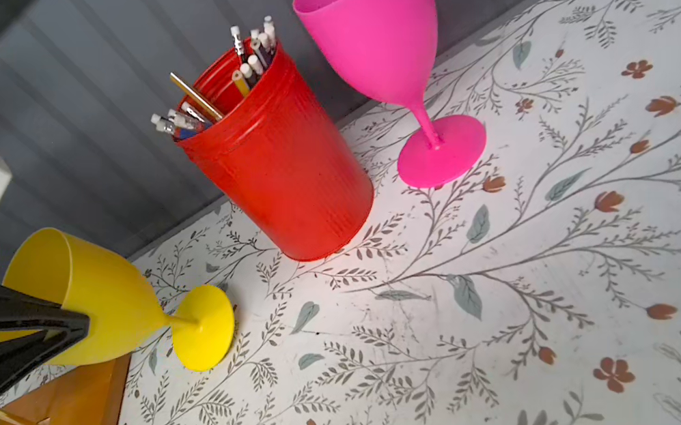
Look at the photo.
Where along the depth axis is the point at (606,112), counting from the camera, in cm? 35.7 cm.
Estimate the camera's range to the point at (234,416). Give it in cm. 35.3 cm.
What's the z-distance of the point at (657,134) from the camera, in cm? 32.8 cm.
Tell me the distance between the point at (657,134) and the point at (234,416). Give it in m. 0.346 m.
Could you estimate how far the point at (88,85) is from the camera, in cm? 48.2 cm.
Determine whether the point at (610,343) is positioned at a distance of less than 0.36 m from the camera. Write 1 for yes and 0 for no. 1
